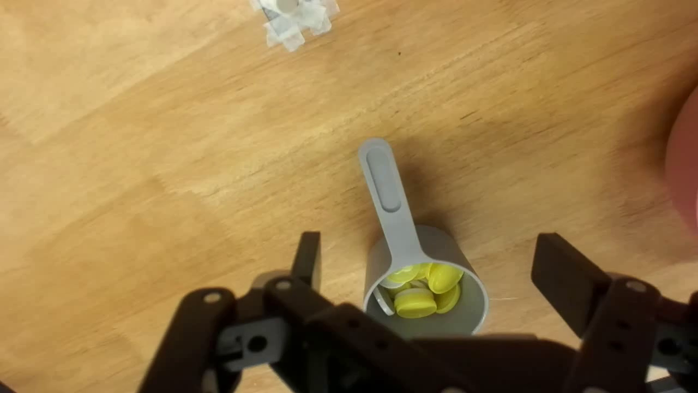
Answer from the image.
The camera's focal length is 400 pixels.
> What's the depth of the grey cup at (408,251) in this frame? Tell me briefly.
The grey cup at (408,251) has a depth from the camera of 24.8 centimeters.
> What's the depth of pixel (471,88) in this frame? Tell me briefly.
Pixel (471,88) has a depth from the camera of 26.0 centimeters.
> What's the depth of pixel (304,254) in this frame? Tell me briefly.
Pixel (304,254) has a depth from the camera of 13.5 centimeters.
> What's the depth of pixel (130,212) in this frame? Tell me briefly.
Pixel (130,212) has a depth from the camera of 30.2 centimeters.
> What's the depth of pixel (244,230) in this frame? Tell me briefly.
Pixel (244,230) has a depth from the camera of 31.0 centimeters.
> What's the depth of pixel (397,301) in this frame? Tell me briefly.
Pixel (397,301) has a depth from the camera of 30.3 centimeters.
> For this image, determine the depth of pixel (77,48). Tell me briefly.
The depth of pixel (77,48) is 24.7 centimeters.
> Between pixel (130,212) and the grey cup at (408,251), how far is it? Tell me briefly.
The grey cup at (408,251) and pixel (130,212) sit about 21.1 centimeters from each other.
